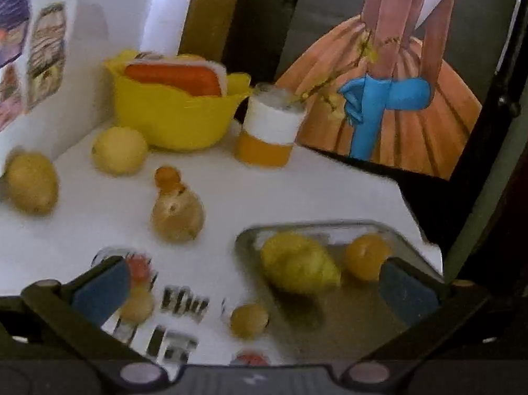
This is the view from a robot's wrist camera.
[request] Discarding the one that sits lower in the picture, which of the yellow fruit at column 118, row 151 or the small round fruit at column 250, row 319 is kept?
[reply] the yellow fruit
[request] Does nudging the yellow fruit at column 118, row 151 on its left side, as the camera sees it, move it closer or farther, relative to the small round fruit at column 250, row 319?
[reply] closer
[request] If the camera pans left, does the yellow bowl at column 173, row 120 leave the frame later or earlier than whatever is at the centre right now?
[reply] later
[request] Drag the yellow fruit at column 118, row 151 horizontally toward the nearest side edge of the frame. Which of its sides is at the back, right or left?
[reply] right
